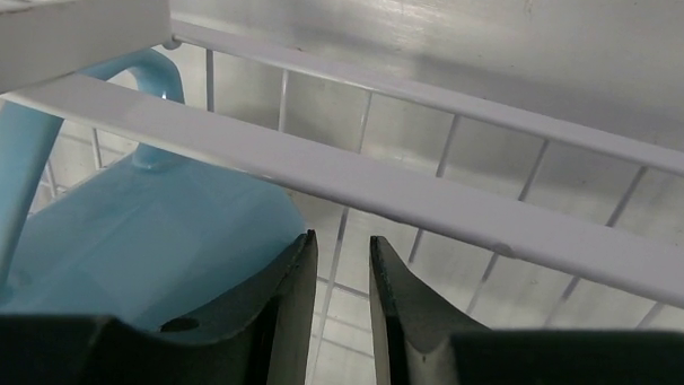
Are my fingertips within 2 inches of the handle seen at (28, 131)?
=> no
